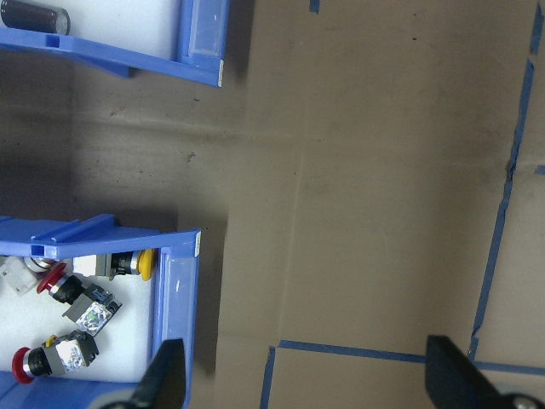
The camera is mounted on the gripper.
(1) In terms of distance from the camera, does the spot at pixel [45, 377] exceed the spot at pixel [24, 48]? Format: JSON
Solution: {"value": true}
(2) dist the spot at pixel [441, 40] to the spot at pixel [475, 68] (millimeters)? Format: JSON
Solution: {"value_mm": 48}
(3) Farther one, the spot at pixel [475, 68] or the spot at pixel [476, 383]? Format: JSON
Solution: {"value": "spot at pixel [475, 68]"}
